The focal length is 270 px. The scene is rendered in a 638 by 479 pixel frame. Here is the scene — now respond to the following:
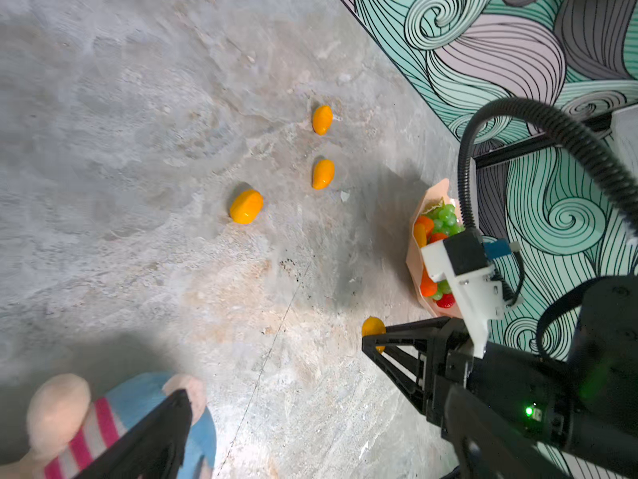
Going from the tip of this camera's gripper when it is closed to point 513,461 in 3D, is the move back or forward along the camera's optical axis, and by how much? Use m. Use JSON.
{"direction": "back", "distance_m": 0.032}

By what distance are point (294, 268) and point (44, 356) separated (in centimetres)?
20.5

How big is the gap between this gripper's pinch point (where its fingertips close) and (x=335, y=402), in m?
0.265

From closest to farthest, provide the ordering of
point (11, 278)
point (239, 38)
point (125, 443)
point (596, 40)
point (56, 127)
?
point (125, 443)
point (11, 278)
point (56, 127)
point (239, 38)
point (596, 40)

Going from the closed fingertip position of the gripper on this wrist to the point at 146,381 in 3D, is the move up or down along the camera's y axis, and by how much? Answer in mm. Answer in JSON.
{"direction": "down", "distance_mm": 32}

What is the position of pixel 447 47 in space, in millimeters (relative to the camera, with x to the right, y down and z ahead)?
(259, -361, 544)

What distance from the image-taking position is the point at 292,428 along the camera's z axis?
0.911 ft

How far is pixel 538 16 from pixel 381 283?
52.6cm

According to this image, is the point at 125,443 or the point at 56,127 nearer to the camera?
the point at 125,443

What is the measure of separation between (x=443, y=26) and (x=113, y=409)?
68.3 cm

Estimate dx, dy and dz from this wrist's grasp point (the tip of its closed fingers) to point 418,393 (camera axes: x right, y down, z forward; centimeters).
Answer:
(8.4, 6.9, 12.9)

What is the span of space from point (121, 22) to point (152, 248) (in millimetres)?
176

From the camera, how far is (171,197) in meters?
0.230

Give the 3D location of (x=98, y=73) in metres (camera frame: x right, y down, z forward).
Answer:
(-0.169, -0.119, 0.208)

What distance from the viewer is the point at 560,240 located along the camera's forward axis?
675 millimetres

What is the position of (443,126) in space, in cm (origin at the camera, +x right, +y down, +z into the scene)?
(30.6, -26.0, 66.5)

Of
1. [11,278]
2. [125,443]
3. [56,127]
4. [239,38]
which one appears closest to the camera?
[125,443]

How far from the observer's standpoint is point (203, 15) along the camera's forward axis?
0.273 m

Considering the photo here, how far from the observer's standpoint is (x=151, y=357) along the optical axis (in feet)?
0.674

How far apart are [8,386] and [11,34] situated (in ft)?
0.688

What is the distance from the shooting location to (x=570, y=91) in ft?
1.984

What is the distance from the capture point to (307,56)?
367 mm

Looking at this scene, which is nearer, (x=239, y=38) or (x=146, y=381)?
(x=146, y=381)

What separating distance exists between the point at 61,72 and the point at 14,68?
23 mm

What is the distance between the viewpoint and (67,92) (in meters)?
0.194

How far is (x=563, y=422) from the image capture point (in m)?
0.169

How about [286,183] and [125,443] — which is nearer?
[125,443]
